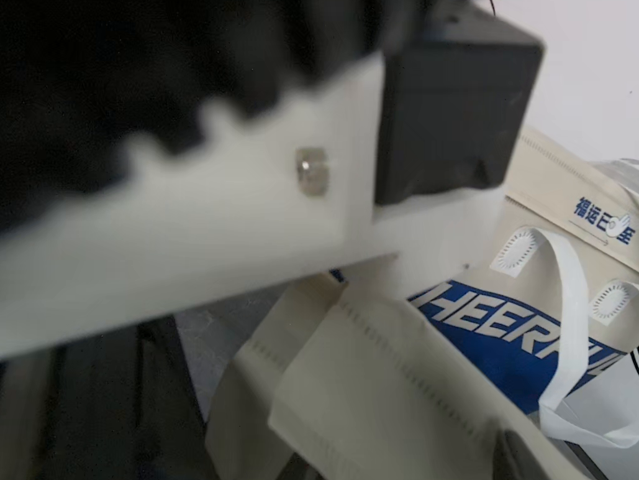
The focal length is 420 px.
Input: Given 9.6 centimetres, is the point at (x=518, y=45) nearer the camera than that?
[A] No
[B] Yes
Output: [B]
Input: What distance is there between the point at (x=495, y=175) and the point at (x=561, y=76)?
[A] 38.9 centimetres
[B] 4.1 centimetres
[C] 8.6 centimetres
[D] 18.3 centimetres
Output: [A]
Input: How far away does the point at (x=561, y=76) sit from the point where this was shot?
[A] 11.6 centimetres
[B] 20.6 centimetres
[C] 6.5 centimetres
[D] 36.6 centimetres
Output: [D]
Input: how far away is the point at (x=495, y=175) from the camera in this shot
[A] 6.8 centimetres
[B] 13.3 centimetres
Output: [A]
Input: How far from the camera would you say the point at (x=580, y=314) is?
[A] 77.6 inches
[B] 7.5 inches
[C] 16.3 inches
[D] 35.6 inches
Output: [B]
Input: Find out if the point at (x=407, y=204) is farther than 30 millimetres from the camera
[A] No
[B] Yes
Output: [B]
